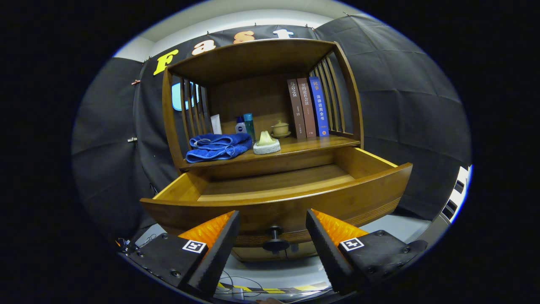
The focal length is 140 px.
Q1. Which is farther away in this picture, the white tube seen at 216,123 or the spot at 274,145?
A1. The white tube seen at 216,123.

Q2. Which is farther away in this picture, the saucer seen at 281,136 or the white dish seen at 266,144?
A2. The saucer.

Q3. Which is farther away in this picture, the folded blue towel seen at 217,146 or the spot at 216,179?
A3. The spot at 216,179.

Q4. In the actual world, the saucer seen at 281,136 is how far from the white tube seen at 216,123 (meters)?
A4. 0.298m.

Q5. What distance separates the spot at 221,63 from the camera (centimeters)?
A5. 34.7cm.

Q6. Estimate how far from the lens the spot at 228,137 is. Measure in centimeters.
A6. 38.9cm.

